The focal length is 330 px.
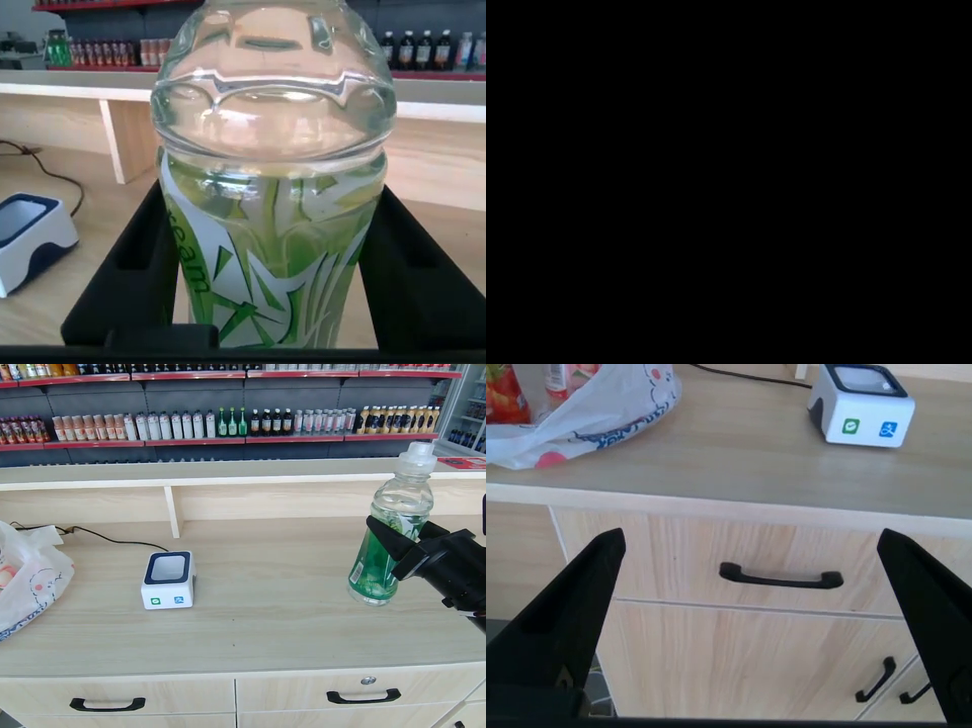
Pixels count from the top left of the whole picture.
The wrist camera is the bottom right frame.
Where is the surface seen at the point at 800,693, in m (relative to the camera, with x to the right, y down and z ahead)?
(0.118, 0.243, 0.539)

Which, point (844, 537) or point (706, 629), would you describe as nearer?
point (844, 537)

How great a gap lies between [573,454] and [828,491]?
0.236 metres

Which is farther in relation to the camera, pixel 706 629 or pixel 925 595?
pixel 706 629

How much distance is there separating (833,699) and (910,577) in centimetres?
51.6

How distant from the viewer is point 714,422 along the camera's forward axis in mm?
419

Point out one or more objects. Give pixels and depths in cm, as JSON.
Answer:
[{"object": "scanner", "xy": [862, 413], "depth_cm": 37.6}]

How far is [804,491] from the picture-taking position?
31.5cm

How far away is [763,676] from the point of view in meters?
0.502

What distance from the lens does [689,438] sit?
37.7 cm

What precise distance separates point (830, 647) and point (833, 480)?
0.771ft

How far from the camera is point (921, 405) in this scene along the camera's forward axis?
1.793 feet

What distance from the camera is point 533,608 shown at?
0.085 meters

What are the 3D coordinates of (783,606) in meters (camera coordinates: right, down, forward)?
(0.066, 0.072, 0.390)

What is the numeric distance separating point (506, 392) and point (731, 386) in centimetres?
31.7

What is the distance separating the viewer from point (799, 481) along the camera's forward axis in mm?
328

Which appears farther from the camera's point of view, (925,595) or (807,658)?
(807,658)

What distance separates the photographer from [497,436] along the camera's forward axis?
0.280 m
